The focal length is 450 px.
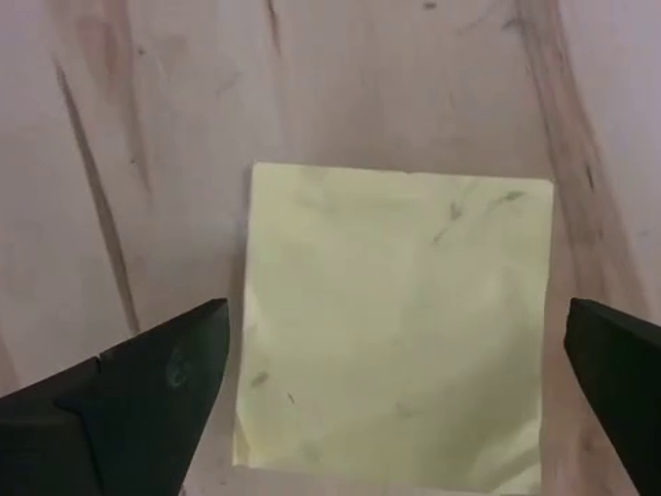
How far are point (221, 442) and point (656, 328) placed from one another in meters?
0.11

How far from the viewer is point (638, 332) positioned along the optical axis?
0.267ft

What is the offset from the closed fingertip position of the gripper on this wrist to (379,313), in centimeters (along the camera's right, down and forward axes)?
(-0.6, -0.1, 1.0)

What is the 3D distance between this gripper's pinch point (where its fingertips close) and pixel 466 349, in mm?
22

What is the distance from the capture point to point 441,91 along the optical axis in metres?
0.12

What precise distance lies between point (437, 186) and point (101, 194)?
0.284 feet

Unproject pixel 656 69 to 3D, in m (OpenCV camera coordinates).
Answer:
(0.089, -0.049, 0.115)

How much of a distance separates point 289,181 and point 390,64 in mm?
40

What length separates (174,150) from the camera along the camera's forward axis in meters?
0.12

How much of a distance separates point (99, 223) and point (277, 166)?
48 mm

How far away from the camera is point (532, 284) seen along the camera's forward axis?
0.12 meters

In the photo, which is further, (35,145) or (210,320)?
(35,145)

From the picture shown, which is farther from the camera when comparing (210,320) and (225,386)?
(225,386)

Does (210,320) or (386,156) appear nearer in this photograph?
(210,320)

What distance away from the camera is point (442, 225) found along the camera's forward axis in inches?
4.55

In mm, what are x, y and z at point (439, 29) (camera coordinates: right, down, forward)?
(29, -57, 115)

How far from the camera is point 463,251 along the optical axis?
11.6 cm

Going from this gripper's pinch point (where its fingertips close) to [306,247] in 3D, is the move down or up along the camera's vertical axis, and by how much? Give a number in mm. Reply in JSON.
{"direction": "up", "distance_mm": 18}

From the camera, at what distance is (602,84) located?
0.378ft

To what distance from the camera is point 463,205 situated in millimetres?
115

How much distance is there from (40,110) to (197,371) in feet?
0.26

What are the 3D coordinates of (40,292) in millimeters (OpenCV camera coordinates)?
(-75, 12, 122)

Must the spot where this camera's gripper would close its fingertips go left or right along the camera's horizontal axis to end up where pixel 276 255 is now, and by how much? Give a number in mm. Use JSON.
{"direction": "left", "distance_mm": 33}

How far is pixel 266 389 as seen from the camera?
12.0 cm

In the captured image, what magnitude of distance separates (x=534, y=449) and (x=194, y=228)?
0.356ft
